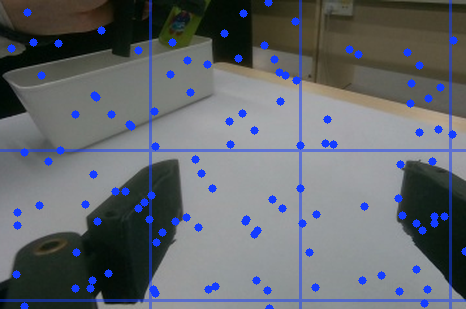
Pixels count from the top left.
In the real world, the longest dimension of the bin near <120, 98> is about 26 cm.
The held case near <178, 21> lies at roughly 44 cm from the camera.
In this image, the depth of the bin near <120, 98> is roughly 38 cm.
